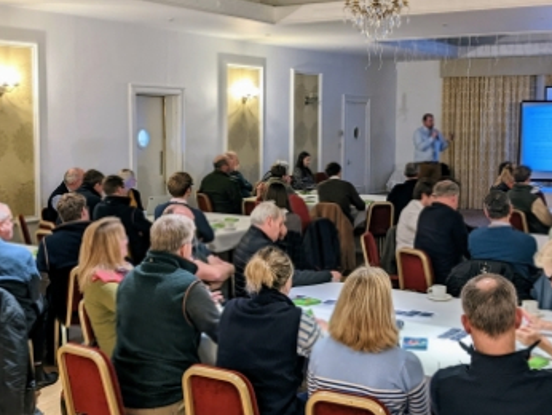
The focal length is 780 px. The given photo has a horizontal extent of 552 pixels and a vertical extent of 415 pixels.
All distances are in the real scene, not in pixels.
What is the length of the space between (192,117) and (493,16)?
4246 mm

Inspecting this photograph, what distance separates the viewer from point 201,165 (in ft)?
36.8

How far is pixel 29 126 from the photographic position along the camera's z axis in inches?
344

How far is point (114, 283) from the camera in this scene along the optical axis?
3840 mm

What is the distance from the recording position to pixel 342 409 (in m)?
2.70

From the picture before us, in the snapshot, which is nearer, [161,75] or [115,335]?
[115,335]

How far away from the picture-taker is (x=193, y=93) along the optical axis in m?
10.9

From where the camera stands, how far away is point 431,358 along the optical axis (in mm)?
3417

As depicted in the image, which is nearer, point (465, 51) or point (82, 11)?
point (82, 11)

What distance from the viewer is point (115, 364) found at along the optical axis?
352cm

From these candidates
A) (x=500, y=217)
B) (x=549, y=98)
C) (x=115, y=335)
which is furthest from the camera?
(x=549, y=98)

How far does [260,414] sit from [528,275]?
2414 millimetres

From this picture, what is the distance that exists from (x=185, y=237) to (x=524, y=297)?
7.43 feet

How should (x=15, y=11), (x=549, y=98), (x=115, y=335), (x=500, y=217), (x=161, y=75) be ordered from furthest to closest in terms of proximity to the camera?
(x=549, y=98) > (x=161, y=75) > (x=15, y=11) > (x=500, y=217) > (x=115, y=335)

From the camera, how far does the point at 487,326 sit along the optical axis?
96.9 inches

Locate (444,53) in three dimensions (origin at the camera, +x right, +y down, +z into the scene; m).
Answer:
(3.18, -2.91, 14.71)

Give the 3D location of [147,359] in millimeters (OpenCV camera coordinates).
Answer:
(-564, 668, 3449)

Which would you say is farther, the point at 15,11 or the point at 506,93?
the point at 506,93

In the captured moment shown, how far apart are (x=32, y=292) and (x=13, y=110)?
4.42 meters

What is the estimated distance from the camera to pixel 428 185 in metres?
6.69

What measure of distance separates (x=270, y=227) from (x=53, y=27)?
17.6 ft

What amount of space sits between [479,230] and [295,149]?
8.41 meters

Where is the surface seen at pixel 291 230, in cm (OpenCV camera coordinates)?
(12, 17, 596)
